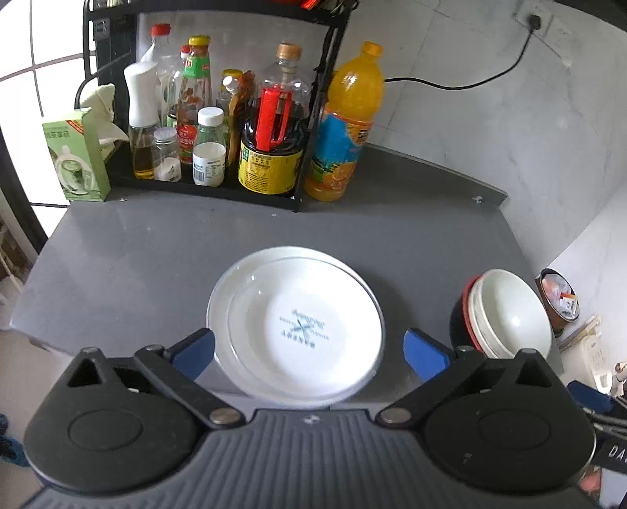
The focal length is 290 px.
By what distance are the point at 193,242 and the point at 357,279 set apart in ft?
0.798

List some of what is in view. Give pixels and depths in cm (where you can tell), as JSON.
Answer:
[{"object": "black cable", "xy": [456, 88]}, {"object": "stacked plates", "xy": [297, 321], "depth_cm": 35.0}, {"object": "green carton", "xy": [75, 156], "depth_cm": 32.4}, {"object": "socket", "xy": [533, 18]}]

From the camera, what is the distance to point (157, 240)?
1.299 feet

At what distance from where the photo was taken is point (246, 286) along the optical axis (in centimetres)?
35.2

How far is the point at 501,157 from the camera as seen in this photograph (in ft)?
1.992

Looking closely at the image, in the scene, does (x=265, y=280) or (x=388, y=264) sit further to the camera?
(x=388, y=264)

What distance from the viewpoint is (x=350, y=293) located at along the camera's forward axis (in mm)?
375

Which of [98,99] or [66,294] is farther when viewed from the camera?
[98,99]

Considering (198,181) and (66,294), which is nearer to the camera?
(66,294)

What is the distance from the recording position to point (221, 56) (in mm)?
439

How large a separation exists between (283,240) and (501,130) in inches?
23.20

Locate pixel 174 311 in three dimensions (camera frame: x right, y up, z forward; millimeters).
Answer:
(-176, -64, 341)

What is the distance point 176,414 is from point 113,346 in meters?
0.325

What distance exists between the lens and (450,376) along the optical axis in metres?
0.075

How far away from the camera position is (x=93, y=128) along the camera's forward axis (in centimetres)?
31.7

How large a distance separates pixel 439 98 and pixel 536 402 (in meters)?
0.635

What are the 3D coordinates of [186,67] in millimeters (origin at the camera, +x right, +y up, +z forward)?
(-189, 295, 340)

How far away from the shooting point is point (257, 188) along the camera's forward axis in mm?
456
